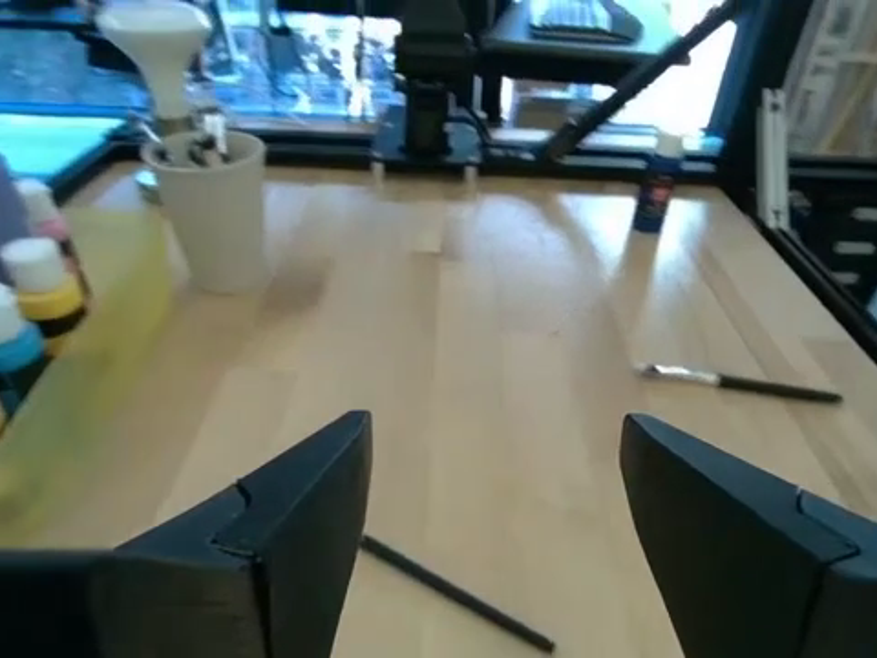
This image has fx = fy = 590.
Operator: Relative to where the hand is now, is the cup left or right?
Robot: left
Operator: What's the depth to the cup (centimetres)?
Robot: 41
Operator: Right or left: which way to slide the gripper toward the blue paint bottle located at (x=2, y=344)?
Robot: left
Operator: Tell me the distance from the camera to the blue paint bottle located at (x=2, y=344). I need it in centimetres.
Robot: 29
